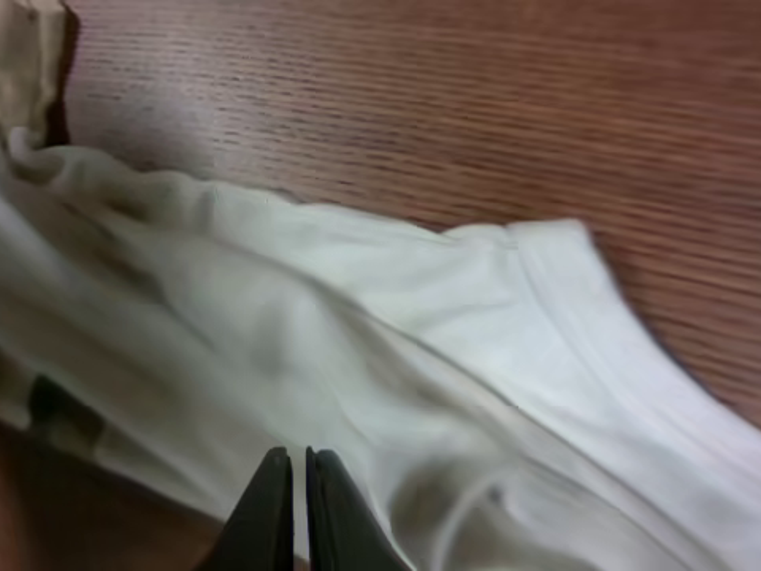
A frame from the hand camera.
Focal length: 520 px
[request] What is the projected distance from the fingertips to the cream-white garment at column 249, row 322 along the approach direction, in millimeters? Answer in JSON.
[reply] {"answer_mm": 60}
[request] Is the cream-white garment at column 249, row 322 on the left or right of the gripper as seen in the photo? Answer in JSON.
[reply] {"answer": "left"}
